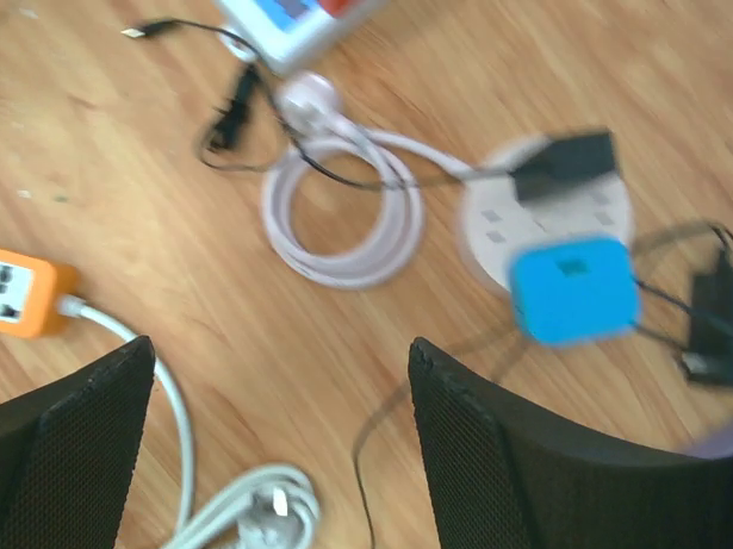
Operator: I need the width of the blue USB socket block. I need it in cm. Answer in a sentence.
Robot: The blue USB socket block has a width of 6.7cm.
